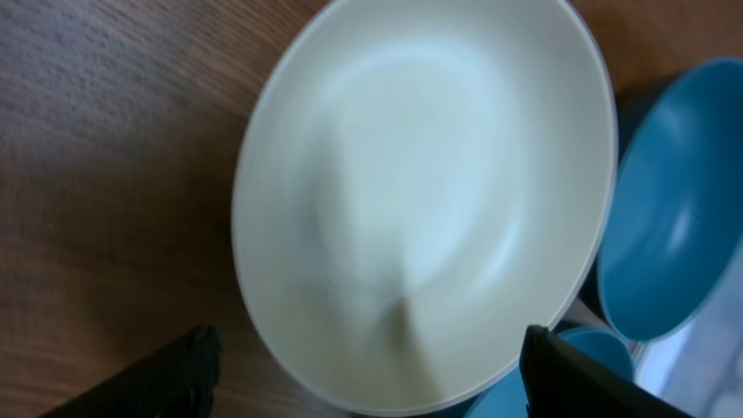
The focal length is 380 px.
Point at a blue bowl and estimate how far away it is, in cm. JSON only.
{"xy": [675, 226], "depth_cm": 32.0}
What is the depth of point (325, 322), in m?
0.184
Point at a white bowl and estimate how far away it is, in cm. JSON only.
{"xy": [424, 184], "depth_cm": 21.3}
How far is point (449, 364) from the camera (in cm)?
20.2
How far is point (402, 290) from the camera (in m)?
0.216
